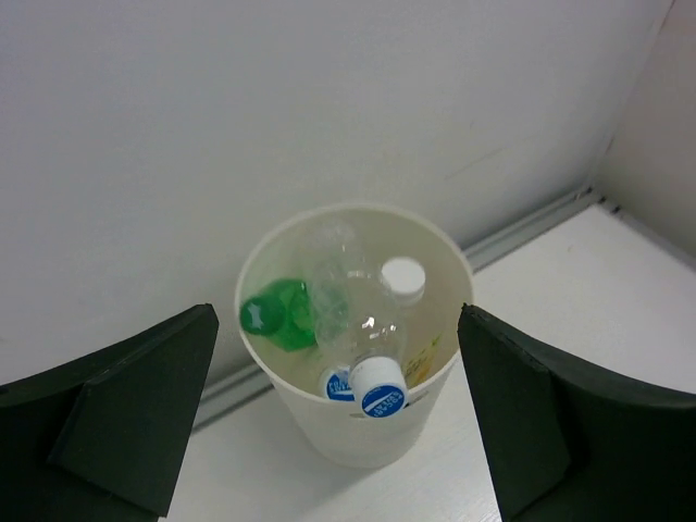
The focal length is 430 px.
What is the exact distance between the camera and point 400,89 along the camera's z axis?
1.419 feet

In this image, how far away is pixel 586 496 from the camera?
70 mm

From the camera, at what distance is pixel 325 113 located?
1.332ft

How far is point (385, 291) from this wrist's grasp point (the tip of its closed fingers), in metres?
0.206

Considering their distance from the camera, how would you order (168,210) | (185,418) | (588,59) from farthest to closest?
1. (588,59)
2. (168,210)
3. (185,418)

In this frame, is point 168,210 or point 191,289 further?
point 191,289

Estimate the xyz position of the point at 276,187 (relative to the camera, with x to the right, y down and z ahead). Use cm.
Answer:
(-7.6, -7.5, 43.3)

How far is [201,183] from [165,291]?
0.133 metres

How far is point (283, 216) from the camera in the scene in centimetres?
46.2

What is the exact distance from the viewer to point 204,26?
0.305 meters

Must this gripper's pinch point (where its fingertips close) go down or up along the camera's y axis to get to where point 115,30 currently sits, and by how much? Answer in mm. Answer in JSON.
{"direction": "up", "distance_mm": 172}

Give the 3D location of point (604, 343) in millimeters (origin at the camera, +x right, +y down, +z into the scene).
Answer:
(335, 108, 561)

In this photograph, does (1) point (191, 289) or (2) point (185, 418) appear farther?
(1) point (191, 289)

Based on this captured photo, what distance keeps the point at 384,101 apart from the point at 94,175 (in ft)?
0.895

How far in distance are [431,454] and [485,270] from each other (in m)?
0.285

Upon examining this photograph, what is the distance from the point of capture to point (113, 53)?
288 millimetres

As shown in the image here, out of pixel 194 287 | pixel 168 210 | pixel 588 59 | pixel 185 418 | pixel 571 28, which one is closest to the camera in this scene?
pixel 185 418

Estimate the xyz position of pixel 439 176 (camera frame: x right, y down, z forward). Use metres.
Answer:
(0.115, -0.111, 0.556)

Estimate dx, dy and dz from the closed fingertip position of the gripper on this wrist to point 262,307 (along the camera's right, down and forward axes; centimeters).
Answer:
(-6.2, 1.7, 17.9)

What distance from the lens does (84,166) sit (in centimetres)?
32.5

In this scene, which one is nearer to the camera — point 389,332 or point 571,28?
point 389,332

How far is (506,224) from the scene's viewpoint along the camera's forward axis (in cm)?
72.9

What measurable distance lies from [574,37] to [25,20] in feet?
1.802

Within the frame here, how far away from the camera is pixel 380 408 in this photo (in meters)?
0.238

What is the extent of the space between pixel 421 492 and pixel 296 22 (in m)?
0.472

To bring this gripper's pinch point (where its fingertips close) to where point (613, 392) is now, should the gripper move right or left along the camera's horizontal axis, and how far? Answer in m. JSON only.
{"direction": "right", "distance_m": 0.051}

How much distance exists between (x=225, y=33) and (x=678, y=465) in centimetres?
35.4
